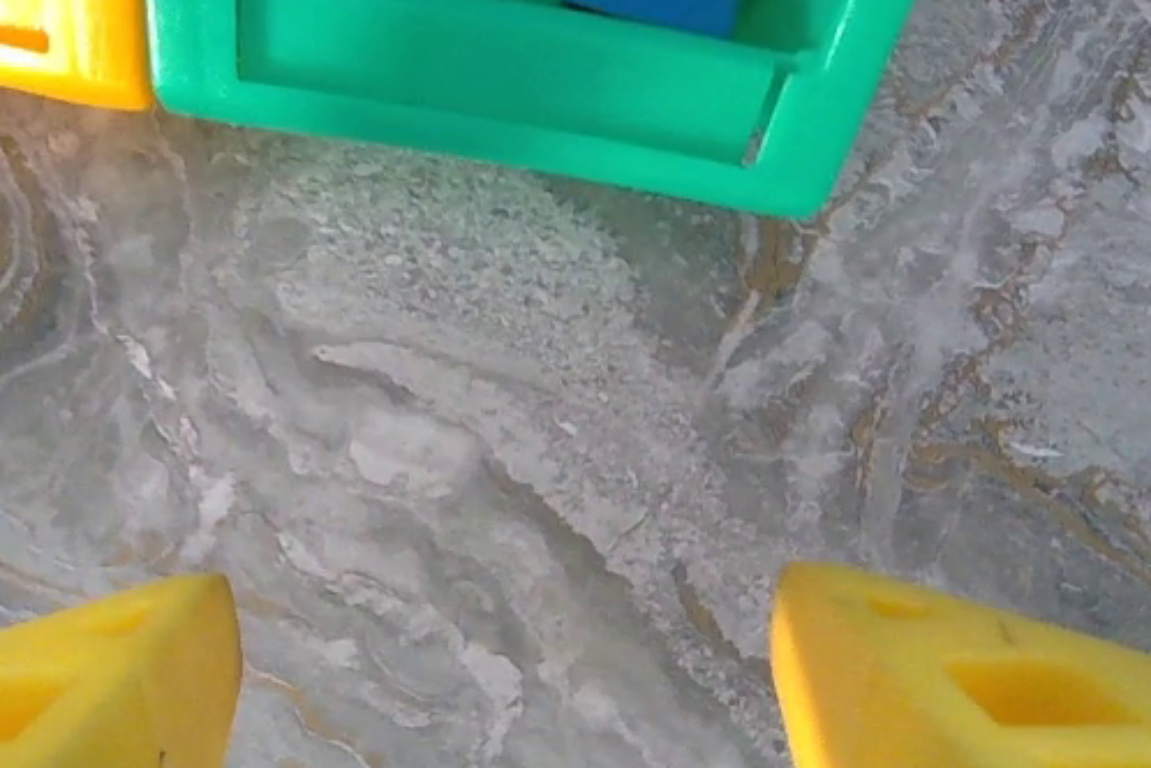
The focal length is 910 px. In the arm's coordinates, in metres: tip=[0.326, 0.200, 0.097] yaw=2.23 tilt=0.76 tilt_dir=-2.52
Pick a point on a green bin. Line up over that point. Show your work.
Green bin: pixel (516, 63)
Going straight down, the gripper lands at: (491, 596)
Offset right in the image ~ 0.004 m
Offset up in the image ~ 0.085 m
Image right, in the arm's axes = (cos(yaw), sin(yaw)) = (cos(2.23), sin(2.23)) = (-0.612, 0.790)
Image up, in the arm's axes = (-sin(yaw), cos(yaw)) = (-0.790, -0.612)
Move = offset right * image right + offset up * image up = 0.004 * (-0.612, 0.790) + 0.085 * (-0.790, -0.612) = (-0.070, -0.049) m
Goal = tip + move = (0.326, 0.200) + (-0.070, -0.049) = (0.256, 0.151) m
Length of the move = sqrt((-0.070)**2 + (-0.049)**2) = 0.085 m
Lined up already (within 0.02 m)? 0.085 >= 0.02, so no
